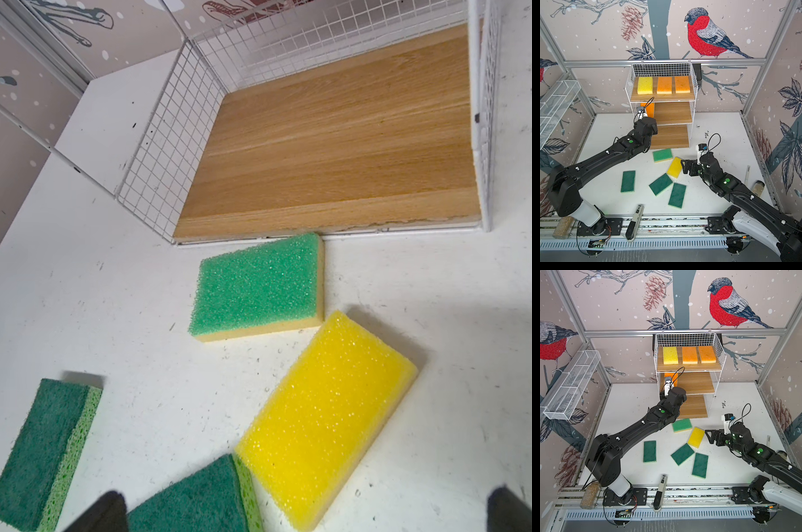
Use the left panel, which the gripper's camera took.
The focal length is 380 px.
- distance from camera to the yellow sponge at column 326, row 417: 24 centimetres
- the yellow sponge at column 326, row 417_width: 7 centimetres
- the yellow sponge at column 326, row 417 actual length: 11 centimetres
